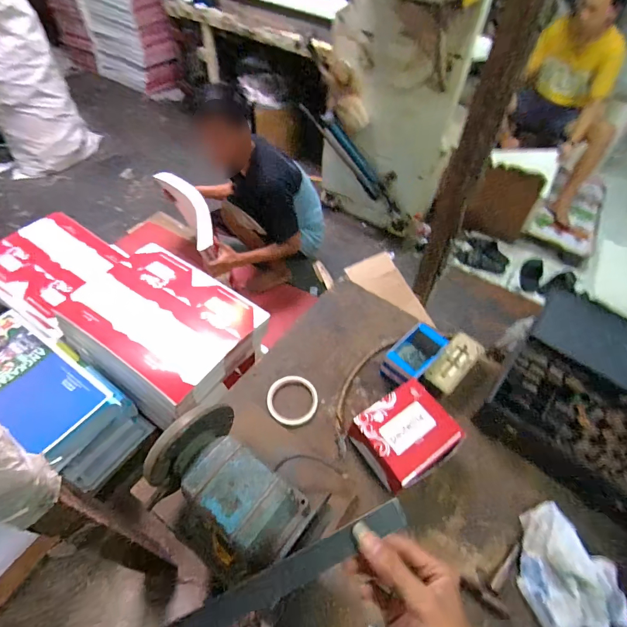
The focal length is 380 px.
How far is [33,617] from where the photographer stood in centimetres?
106.0

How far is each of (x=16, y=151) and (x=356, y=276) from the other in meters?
2.306

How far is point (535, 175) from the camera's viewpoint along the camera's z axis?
205.0 centimetres

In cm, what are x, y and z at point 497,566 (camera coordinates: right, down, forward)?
(27.6, 37.9, 56.6)

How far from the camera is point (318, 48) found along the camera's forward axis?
72.39 inches

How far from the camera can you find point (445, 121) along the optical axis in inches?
68.03

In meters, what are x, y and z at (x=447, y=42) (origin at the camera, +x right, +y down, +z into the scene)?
(0.530, -1.069, 1.492)

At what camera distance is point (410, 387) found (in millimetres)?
660

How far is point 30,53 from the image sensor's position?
196.3cm

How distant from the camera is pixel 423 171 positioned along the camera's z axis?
1.929 m

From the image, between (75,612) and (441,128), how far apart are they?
2249 millimetres

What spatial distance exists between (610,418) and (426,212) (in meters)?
1.582

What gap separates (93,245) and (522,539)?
1.730 meters

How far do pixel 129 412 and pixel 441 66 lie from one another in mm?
1783

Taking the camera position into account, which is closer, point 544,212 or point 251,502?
point 251,502

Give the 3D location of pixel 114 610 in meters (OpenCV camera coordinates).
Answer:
(-0.581, 0.866, 1.101)

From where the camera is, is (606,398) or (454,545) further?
(606,398)

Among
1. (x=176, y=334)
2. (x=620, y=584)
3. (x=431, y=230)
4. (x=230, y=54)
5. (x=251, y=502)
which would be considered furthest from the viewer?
(x=230, y=54)

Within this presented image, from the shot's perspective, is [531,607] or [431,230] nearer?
[531,607]

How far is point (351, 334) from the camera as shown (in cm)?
79.0

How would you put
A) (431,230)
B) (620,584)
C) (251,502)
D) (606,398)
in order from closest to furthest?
1. (251,502)
2. (620,584)
3. (606,398)
4. (431,230)

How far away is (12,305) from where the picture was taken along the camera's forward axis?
1.417m

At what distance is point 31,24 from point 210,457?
2.490 meters
